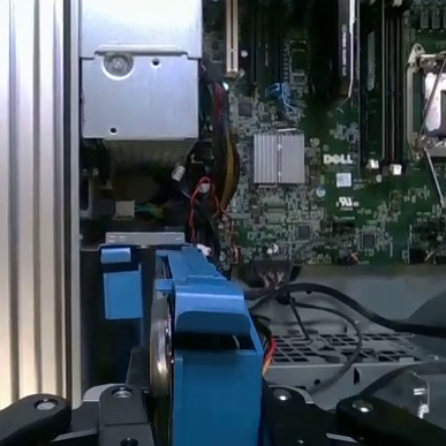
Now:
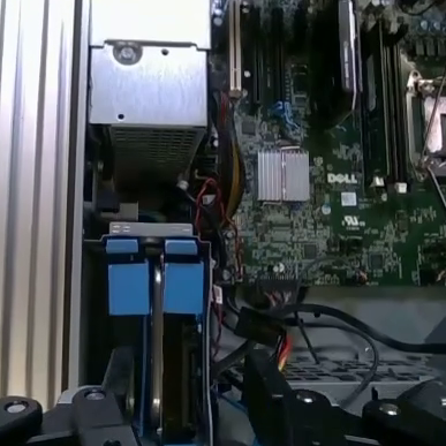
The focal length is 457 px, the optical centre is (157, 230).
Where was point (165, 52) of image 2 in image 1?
[156, 62]
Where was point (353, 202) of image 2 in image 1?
[348, 182]
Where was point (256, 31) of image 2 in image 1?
[254, 5]
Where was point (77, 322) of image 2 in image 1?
[78, 329]
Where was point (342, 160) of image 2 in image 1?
[339, 140]
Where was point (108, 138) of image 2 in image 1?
[102, 145]
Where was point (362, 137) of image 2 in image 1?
[360, 117]
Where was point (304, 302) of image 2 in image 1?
[297, 281]
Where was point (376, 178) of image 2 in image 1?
[371, 160]
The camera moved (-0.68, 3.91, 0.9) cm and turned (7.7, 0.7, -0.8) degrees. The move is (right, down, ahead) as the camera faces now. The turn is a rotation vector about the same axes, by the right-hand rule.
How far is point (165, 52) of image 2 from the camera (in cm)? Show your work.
Same point in image 1: (156, 62)
Lens distortion: small
With the camera's turn undone = (156, 62) rotated by (-7.7, -0.7, 0.8) degrees = (152, 129)
Disparity in y = 129 − 52 = 77 px
Pixels from centre = 129 − 230 = -101 px
Depth = (focal length × move down − pixels from centre × move ahead) ÷ disparity = (457 × 3.91 − (-101) × 0.9) ÷ 77 = (1786.87 − (-90.9)) ÷ 77 = 1877.77 ÷ 77 = 24.4 cm
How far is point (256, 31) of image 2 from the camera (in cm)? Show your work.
Same point in image 1: (254, 5)
Lens distortion: small
With the camera's turn undone = (254, 5) rotated by (-7.7, -0.7, 0.8) degrees = (246, 79)
Disparity in y = 79 − 31 = 48 px
Pixels from centre = 79 − 230 = -151 px
Depth = (focal length × move down − pixels from centre × move ahead) ÷ disparity = (457 × 3.91 − (-151) × 0.9) ÷ 48 = (1786.87 − (-135.9)) ÷ 48 = 1922.77 ÷ 48 = 40.1 cm
